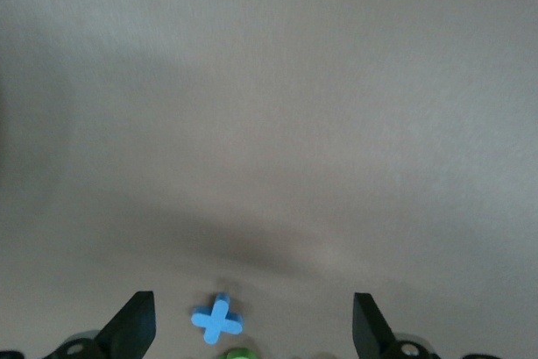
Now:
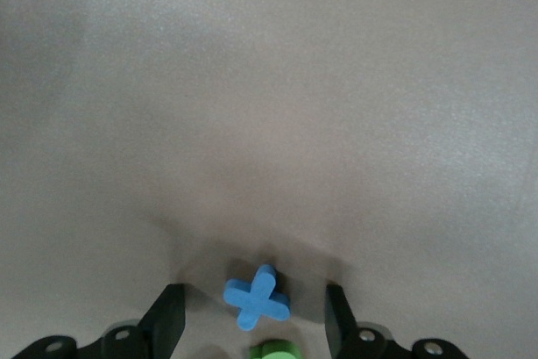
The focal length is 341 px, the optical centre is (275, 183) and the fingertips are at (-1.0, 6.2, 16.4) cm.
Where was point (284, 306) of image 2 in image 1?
[237, 323]
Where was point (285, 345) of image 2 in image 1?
[243, 352]
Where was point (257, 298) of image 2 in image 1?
[216, 319]
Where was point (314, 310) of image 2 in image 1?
[261, 323]
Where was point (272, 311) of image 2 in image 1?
[229, 328]
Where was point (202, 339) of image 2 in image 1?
[181, 353]
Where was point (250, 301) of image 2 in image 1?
[211, 322]
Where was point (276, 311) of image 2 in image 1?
[232, 327]
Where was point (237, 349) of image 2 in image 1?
out of view
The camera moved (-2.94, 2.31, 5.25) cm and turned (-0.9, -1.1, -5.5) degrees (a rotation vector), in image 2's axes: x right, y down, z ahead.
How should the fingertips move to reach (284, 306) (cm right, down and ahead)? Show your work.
In image 1: (237, 323)
Lens distortion: small
Corrected for the turn = (237, 323) rotated by (0.9, 1.1, 5.5) degrees = (231, 313)
Shift in x = 231 - 284 = -53 px
Pixels from centre = 231 - 275 = -44 px
Depth = (focal length * move right - pixels from centre * move ahead) / shift = (341 * (-2.94) - (-44) * 5.25) / (-53) = (-1002.54 - (-231)) / (-53) = -771.54 / (-53) = 14.6 cm
Right of the camera = (x - centre x) * depth / focal length = (284 - 275) * 14.6 / 341 = 0.4 cm
Down from the camera = (y - centre y) * depth / focal length = (306 - 183) * 14.6 / 341 = 5.3 cm
Offset = (right, down, depth) - fingertips = (0.4, 5.3, 14.6) - (-1.0, 6.2, 16.4) = (1.4, -0.9, -1.8) cm
Between the fingers? maybe
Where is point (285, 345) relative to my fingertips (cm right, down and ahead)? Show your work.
In image 1: (243, 352)
Lens distortion: small
Corrected for the turn = (243, 352) rotated by (0.9, 1.1, 5.5) degrees = (234, 342)
Shift in x = 234 - 285 = -51 px
Pixels from centre = 234 - 275 = -41 px
Depth = (focal length * move right - pixels from centre * move ahead) / shift = (341 * (-2.94) - (-41) * 5.25) / (-51) = (-1002.54 - (-215.25)) / (-51) = -787.29 / (-51) = 15.4 cm
Right of the camera = (x - centre x) * depth / focal length = (285 - 275) * 15.4 / 341 = 0.5 cm
Down from the camera = (y - centre y) * depth / focal length = (345 - 183) * 15.4 / 341 = 7.3 cm
Offset = (right, down, depth) - fingertips = (0.5, 7.3, 15.4) - (-1.0, 6.2, 16.4) = (1.5, 1.1, -1.0) cm
Between the fingers? maybe
